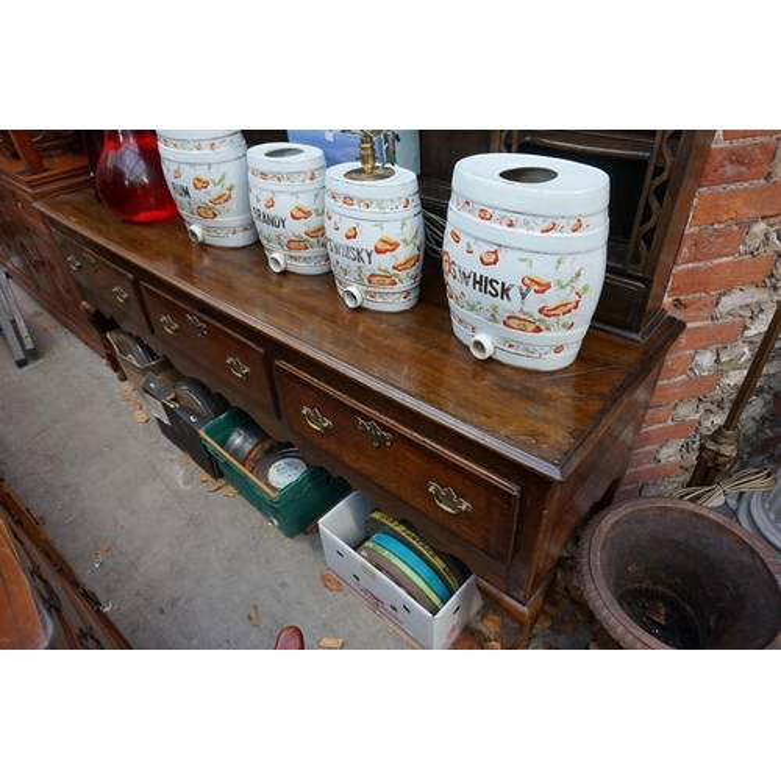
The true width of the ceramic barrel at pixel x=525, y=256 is 0.8 feet.
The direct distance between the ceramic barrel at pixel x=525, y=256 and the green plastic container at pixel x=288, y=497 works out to 2.8 feet.
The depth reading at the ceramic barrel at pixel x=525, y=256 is 3.2 feet.
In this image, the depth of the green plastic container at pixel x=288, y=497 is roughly 5.3 feet.
